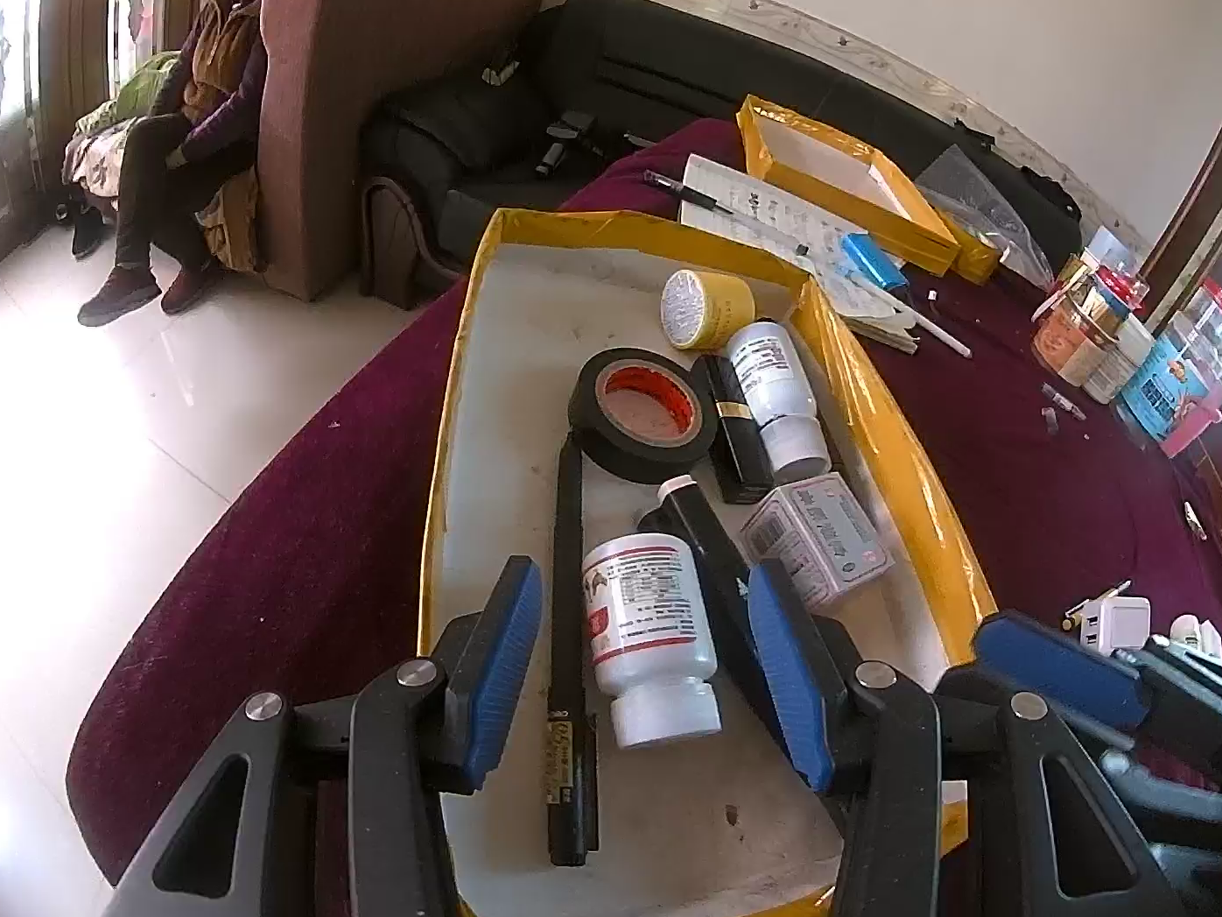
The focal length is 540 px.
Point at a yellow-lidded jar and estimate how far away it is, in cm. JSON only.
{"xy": [708, 309], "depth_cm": 24.8}
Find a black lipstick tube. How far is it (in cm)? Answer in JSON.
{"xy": [734, 438], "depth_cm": 22.2}
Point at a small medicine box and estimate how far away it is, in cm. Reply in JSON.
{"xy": [818, 539], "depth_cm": 17.7}
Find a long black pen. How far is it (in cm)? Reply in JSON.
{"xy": [569, 613], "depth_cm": 16.0}
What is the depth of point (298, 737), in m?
0.064
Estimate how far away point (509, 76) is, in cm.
127.6
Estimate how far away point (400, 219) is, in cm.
115.8
